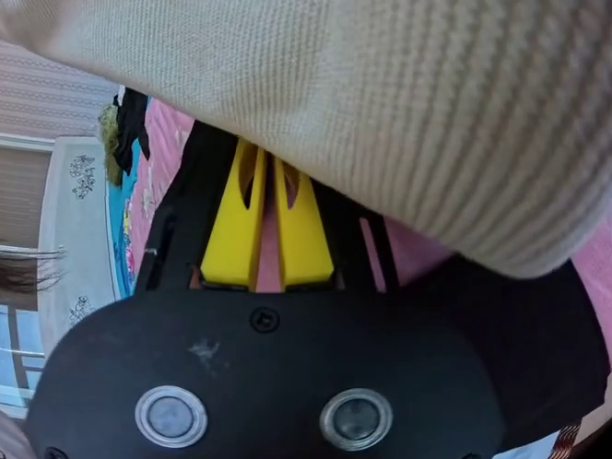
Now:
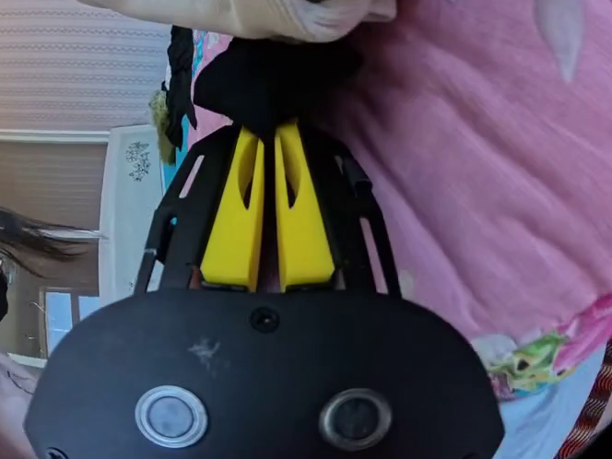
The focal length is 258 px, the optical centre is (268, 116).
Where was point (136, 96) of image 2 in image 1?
[86, 105]
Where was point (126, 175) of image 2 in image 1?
[69, 191]
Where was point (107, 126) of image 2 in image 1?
[53, 134]
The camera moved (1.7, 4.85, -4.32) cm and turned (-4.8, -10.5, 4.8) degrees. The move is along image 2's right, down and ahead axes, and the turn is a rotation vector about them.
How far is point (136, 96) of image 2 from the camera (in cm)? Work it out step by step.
Match in image 1: (86, 105)
Lens distortion: too large to triangulate
Depth by eye ≈ 226.2 cm
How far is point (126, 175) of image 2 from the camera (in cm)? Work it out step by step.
Match in image 1: (69, 191)
Lens distortion: too large to triangulate
Depth by eye ≈ 197.3 cm
